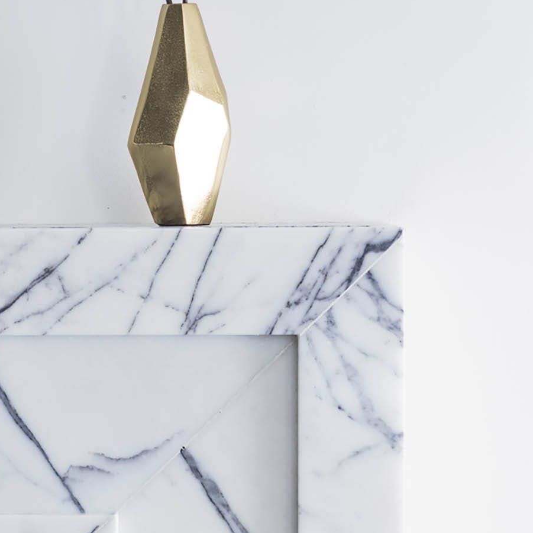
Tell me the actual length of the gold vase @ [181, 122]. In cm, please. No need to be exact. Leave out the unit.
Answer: 18
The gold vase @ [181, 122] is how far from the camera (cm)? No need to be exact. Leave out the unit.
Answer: 131
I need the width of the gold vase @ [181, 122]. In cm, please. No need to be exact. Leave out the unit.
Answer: 8
